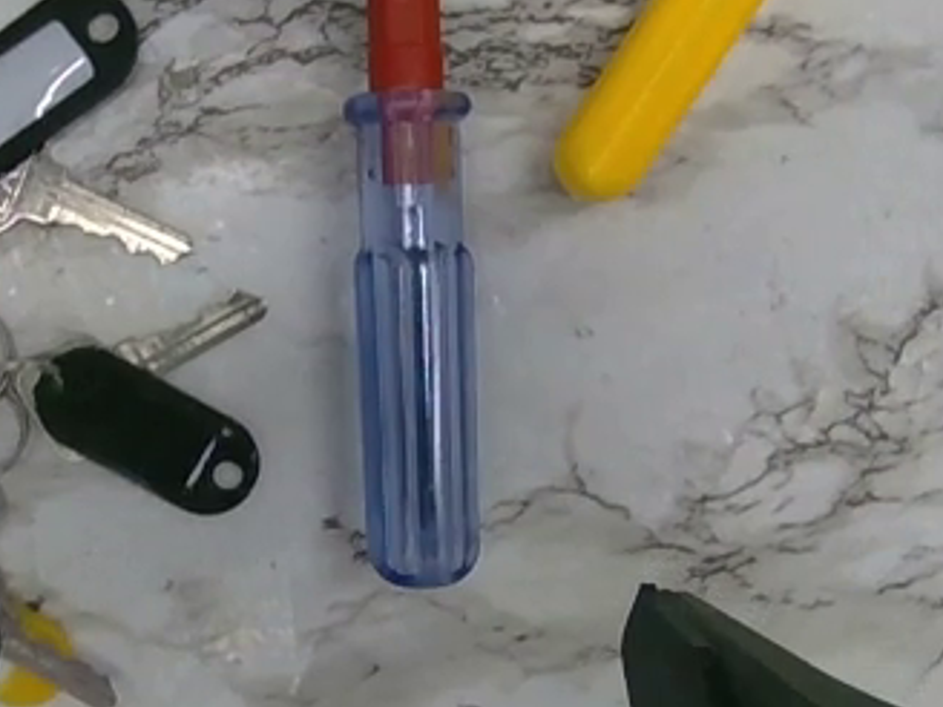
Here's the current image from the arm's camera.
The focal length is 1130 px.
**Which way do you shift the gripper sideways to narrow the gap between it and the black tag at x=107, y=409?**
left

**i'm wondering: would 4.9 centimetres forward leave the fingertips short of the black tag? Reply YES or NO.**
YES

